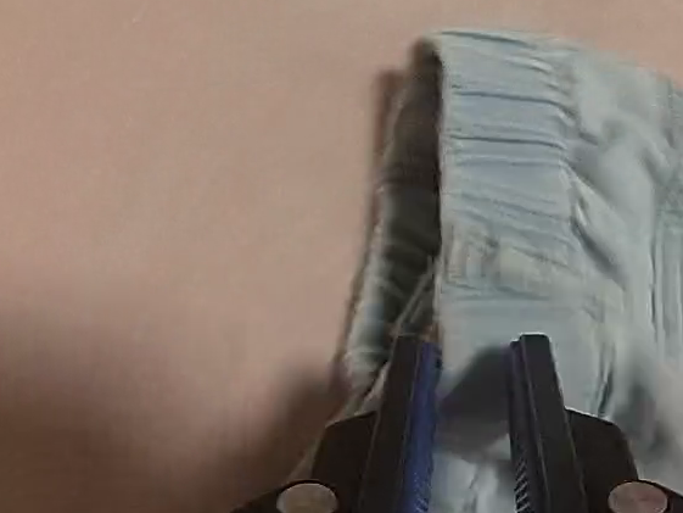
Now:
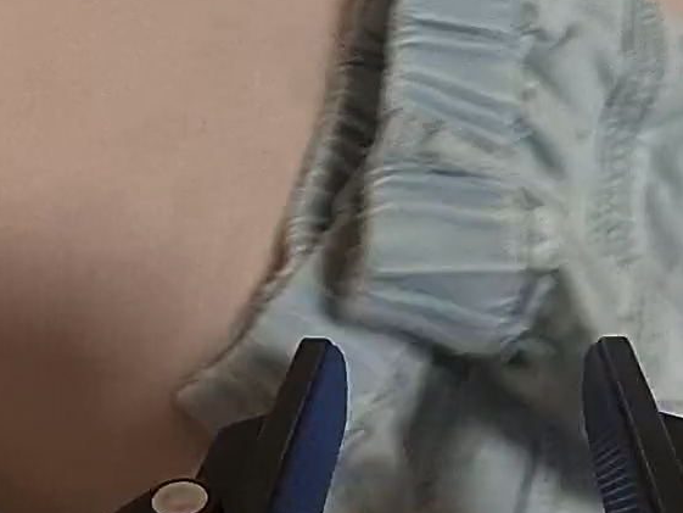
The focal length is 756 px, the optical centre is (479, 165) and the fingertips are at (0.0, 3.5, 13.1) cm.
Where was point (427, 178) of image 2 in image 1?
[495, 301]
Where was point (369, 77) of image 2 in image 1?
[416, 196]
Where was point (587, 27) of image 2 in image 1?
[629, 125]
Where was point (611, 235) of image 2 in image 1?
[676, 333]
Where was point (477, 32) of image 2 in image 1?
[526, 141]
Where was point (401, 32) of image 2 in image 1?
[451, 149]
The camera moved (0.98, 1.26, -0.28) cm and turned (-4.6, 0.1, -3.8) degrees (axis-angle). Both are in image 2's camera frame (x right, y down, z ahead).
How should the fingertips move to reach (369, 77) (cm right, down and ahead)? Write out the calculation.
Same point in image 1: (416, 196)
Lens distortion: small
Without the rotation = (416, 196) rotated by (4.6, -0.1, 3.8) degrees = (415, 131)
Parallax in y = 131 - 77 = 54 px
Pixels from centre = 131 - 165 = -34 px
Depth = (focal length * move down - pixels from centre * move ahead) / parallax = (756 * 1.26 - (-34) * (-0.28)) / 54 = (952.56 - 9.52) / 54 = 943.04 / 54 = 17.5 cm
Right of the camera = (x - centre x) * depth / focal length = (369 - 479) * 17.5 / 756 = -2.5 cm
Down from the camera = (y - centre y) * depth / focal length = (77 - 165) * 17.5 / 756 = -2.0 cm
Offset = (right, down, depth) - fingertips = (-2.5, -2.0, 17.5) - (0.0, 3.5, 13.1) = (-2.5, -5.5, 4.4) cm
Is that point where the fingertips would close? no
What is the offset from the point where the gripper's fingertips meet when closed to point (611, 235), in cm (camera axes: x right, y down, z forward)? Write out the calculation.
Same point in image 1: (676, 333)
Lens distortion: too large to triangulate
Depth ~ 16.3 cm
Right of the camera = (x - centre x) * depth / focal length = (611 - 479) * 16.3 / 756 = 2.8 cm
Down from the camera = (y - centre y) * depth / focal length = (235 - 165) * 16.3 / 756 = 1.5 cm
Offset = (right, down, depth) - fingertips = (2.8, 1.5, 16.3) - (0.0, 3.5, 13.1) = (2.8, -2.0, 3.2) cm
Is that point where the fingertips would close? no
